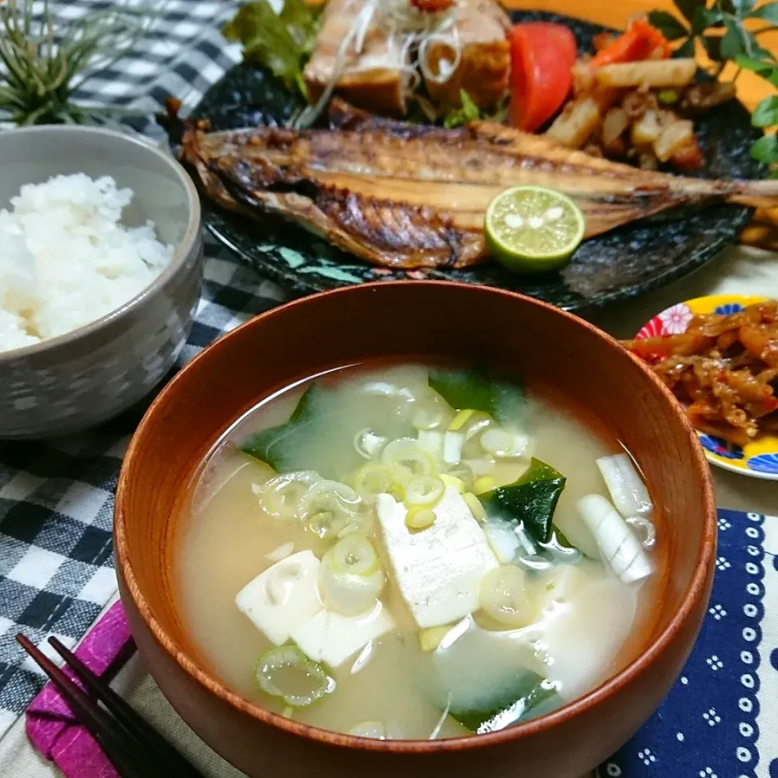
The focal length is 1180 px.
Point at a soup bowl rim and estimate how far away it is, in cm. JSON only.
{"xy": [446, 742], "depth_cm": 19.2}
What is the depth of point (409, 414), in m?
0.279
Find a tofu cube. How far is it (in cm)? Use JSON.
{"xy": [436, 559], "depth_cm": 24.5}
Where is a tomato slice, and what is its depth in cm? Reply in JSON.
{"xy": [540, 72], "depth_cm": 44.8}
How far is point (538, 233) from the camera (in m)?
0.367
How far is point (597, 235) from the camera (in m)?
0.383
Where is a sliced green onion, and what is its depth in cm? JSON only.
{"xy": [614, 539], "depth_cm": 24.8}
